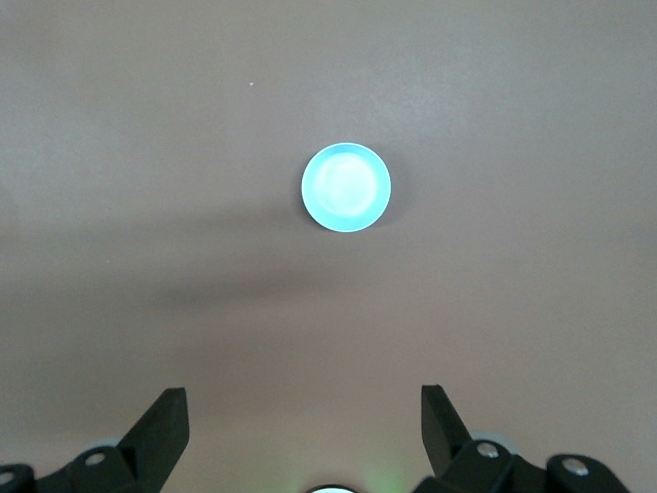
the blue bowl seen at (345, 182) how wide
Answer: 12.4 cm.
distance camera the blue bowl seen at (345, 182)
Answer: 56.1 cm.
